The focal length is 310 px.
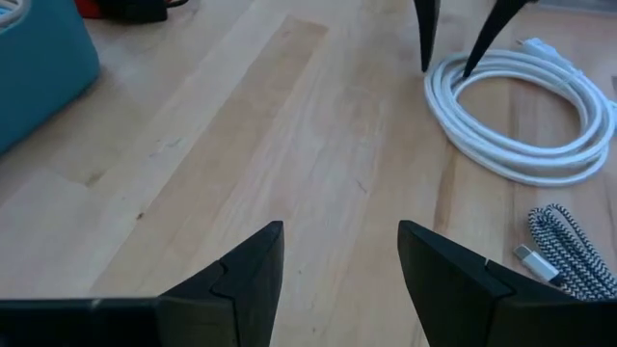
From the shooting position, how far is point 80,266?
20.1 centimetres

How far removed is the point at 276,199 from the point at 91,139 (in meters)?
0.159

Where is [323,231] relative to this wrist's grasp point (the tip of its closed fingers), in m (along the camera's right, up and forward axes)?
(-0.001, -0.019, 0.110)

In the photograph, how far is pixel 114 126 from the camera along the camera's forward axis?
0.835 feet

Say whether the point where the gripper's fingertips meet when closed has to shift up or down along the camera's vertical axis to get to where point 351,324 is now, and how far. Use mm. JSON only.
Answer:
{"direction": "down", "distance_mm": 72}

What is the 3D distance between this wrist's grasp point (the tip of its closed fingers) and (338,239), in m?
0.111

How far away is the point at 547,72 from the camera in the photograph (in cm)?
28.0

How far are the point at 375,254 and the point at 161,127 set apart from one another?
0.196 m

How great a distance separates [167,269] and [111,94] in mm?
170

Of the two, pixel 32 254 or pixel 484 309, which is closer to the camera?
pixel 484 309

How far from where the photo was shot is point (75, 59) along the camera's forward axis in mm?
243

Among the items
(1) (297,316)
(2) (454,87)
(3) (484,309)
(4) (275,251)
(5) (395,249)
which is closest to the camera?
(3) (484,309)

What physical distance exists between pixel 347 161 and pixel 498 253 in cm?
12.3

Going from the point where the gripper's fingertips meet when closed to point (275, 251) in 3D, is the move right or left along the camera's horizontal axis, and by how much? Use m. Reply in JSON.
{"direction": "left", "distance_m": 0.020}

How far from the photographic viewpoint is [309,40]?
319 millimetres

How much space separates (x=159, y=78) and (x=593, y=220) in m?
0.370

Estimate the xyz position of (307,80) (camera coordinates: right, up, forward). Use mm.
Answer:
(-4, 89, 289)

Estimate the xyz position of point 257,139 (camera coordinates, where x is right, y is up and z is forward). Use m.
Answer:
(-0.043, 0.031, 0.253)

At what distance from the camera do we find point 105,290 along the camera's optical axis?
0.639ft

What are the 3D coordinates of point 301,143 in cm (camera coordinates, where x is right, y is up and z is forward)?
(-0.8, 2.7, 25.3)

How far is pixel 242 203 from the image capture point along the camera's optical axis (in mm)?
226

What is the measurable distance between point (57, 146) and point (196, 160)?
11.2 cm

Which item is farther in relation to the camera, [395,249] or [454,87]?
[454,87]

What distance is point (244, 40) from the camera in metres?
0.316

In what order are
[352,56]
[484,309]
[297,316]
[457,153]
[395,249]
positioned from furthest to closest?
1. [352,56]
2. [457,153]
3. [395,249]
4. [297,316]
5. [484,309]

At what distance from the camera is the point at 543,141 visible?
0.260 metres
